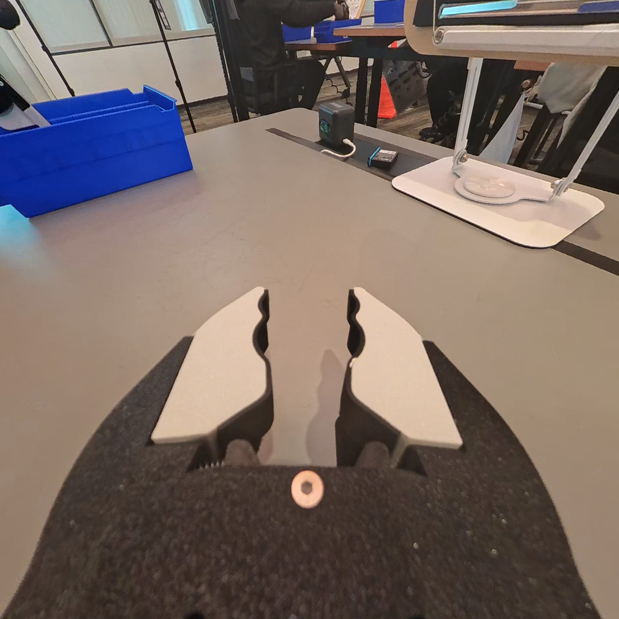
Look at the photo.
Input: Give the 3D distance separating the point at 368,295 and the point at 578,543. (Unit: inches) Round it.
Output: about 7 in
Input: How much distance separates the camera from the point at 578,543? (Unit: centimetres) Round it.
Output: about 13 cm
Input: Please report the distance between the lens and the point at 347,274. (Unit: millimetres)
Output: about 273 mm
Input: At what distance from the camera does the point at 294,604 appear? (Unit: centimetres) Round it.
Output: about 4 cm
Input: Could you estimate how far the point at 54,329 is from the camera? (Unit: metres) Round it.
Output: about 0.25 m
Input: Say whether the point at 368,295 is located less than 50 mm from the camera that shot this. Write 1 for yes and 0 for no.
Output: 0
